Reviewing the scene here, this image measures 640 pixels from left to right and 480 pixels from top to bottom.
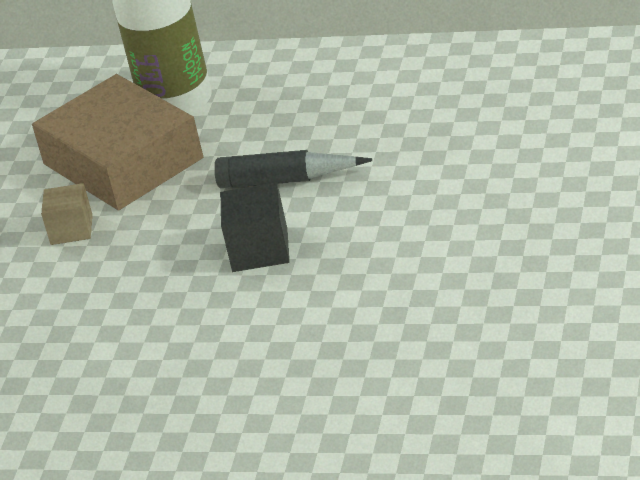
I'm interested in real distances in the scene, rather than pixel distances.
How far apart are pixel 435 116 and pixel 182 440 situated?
291mm

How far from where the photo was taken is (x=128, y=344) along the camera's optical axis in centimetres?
122.4

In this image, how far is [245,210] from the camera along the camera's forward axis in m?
1.247

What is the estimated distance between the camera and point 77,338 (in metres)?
1.235

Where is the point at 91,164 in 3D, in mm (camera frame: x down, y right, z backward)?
(-43, -131, -1317)

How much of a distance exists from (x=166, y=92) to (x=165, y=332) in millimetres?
205

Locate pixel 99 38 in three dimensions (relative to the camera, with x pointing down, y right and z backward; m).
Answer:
(-0.156, -0.170, -1.772)

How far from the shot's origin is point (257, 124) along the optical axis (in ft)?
4.492

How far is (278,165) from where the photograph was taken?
1.305 m

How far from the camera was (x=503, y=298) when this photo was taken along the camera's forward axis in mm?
1202

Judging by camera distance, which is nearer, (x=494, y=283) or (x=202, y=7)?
(x=494, y=283)

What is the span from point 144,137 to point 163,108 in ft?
0.095

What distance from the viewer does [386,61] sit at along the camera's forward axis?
55.12 inches

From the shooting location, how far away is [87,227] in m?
1.300

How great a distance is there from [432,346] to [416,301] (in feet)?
0.128

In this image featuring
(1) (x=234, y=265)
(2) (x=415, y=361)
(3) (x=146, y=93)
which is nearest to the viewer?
(2) (x=415, y=361)

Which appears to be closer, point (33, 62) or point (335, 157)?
point (335, 157)
